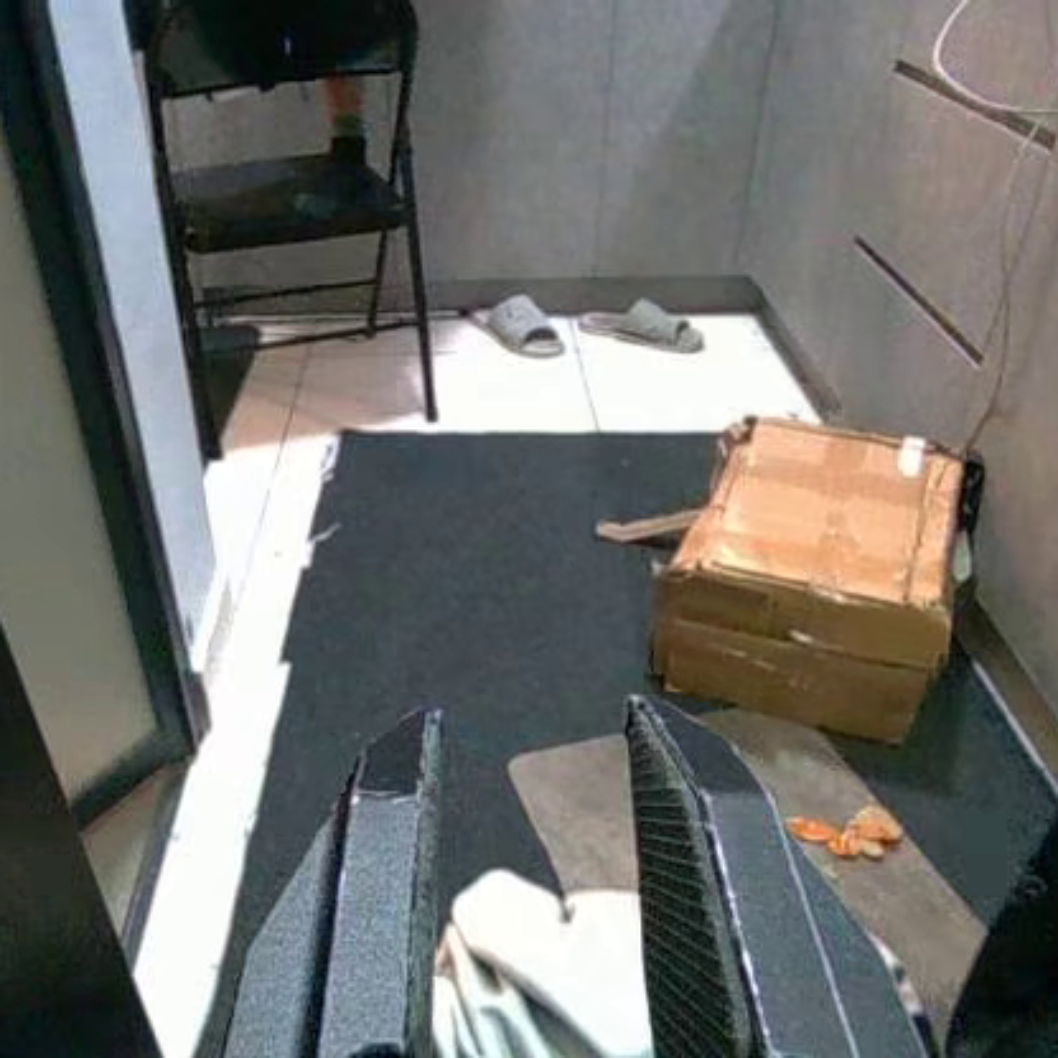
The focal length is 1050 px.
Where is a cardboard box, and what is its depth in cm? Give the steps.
Pixel: (815, 573)
Opposite edges: (672, 559), (949, 596)
Size in pixels = sqrt((949 - 672)^2 + (596 - 559)^2) = 279 px
Real size ≈ 27.7 cm
Distance from the camera = focal length * real size / size in pixels = 1050 * 27.7 / 279 = 104.2 cm
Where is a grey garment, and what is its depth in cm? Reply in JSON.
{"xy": [550, 1044], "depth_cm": 36.1}
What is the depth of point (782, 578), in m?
1.09
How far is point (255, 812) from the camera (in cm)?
109.5
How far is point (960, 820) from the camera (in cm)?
107.2
